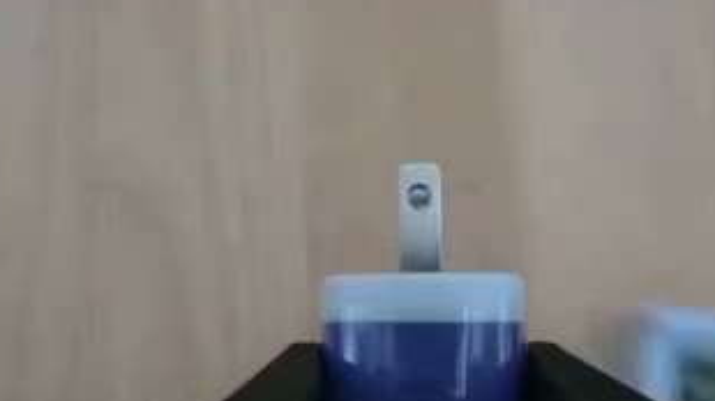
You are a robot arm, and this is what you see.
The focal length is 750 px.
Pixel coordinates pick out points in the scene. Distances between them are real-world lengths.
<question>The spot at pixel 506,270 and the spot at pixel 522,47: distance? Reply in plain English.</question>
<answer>Close to 5.3 cm.</answer>
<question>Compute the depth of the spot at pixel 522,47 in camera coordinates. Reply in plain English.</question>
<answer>About 17.7 cm.</answer>
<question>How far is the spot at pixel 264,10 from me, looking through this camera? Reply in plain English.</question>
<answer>It's 17.7 cm away.</answer>
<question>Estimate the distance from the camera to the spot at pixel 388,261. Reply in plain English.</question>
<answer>I'd estimate 16.3 cm.</answer>
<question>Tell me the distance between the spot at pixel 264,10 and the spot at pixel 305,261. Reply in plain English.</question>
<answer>I get 6.0 cm.</answer>
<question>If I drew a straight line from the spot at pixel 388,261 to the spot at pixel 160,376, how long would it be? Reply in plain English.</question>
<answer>Approximately 5.4 cm.</answer>
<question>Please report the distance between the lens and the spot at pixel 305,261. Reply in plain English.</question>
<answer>The camera is 16.2 cm from the spot at pixel 305,261.</answer>
